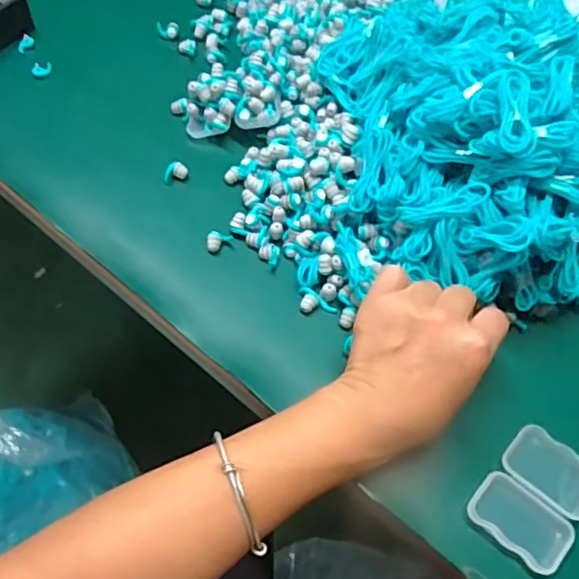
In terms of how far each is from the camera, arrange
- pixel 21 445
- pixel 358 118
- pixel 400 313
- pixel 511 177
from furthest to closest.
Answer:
pixel 21 445, pixel 358 118, pixel 511 177, pixel 400 313

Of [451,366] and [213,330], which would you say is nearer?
[451,366]

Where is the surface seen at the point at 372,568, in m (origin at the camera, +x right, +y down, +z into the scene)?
(0.120, 0.403, 0.828)

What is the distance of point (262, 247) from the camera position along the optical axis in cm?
43.1

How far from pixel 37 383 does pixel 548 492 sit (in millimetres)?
970

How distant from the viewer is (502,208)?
1.253 feet

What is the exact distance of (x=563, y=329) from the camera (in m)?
0.434

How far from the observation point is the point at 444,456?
37.8cm

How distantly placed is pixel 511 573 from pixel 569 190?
0.232m

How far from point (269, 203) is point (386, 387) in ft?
0.579

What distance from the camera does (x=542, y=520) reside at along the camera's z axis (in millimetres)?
351

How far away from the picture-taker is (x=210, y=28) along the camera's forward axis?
1.817 feet

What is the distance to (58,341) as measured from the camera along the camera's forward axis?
3.730 ft

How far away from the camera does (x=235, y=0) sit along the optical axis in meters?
0.577

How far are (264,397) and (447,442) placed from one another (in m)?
0.120

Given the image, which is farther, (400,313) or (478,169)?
(478,169)

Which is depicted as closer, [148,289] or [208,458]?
[208,458]

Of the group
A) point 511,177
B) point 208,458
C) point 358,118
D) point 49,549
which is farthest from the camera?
point 358,118

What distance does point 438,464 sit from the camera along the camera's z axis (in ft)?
1.227

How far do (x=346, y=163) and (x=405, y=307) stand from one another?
12.7 cm

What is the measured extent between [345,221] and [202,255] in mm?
105

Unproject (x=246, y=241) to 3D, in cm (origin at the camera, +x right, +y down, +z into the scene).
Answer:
(-3.3, -3.5, 43.8)

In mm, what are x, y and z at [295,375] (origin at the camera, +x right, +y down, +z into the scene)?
(3, 58, 391)
